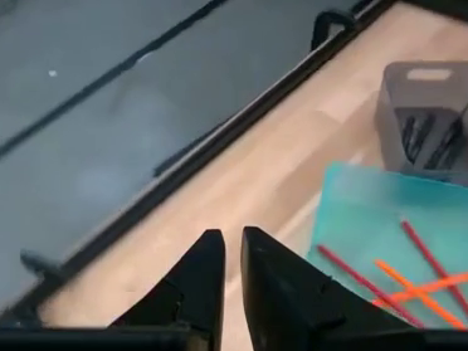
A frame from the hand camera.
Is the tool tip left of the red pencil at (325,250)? yes
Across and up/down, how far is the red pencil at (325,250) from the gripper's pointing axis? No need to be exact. 16 centimeters to the right, 20 centimeters down
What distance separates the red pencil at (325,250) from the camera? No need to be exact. approx. 51 centimeters
